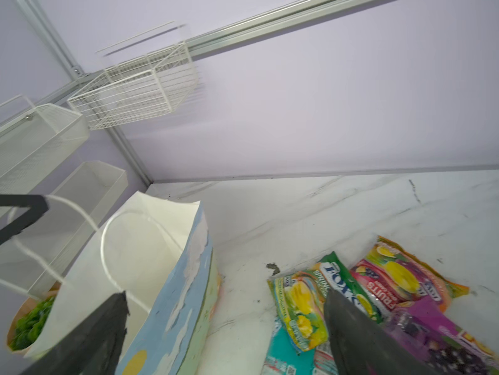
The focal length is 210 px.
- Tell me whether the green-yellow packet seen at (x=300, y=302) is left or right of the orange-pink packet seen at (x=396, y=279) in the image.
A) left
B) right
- A)
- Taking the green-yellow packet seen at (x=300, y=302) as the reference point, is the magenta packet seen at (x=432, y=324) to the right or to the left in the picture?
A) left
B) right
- B)
